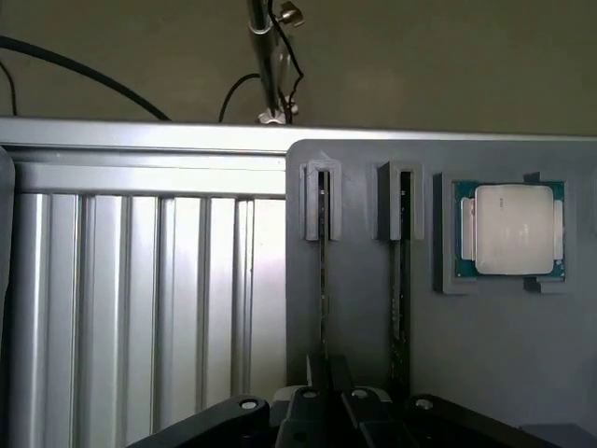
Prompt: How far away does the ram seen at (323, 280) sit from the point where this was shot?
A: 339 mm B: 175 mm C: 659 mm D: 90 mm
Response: B

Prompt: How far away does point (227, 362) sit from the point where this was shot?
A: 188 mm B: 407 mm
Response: A

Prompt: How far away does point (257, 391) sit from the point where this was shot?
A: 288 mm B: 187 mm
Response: B

